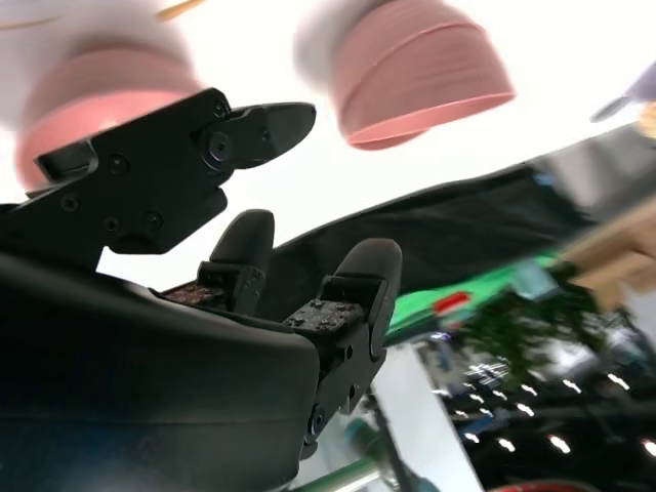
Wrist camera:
**Which one is less deep in the scene, point <14, 118> or point <439, 459>?**
point <14, 118>

**Q: distance between point <537, 19> and point <585, 124>? In mm, please. Just the number.**
373

**What's the distance to point <585, 124> from the camera position? In mm, please. Just the number.**
650

**ok so point <537, 19> and point <177, 259>, which one is further away from the camera in this shot**
point <177, 259>

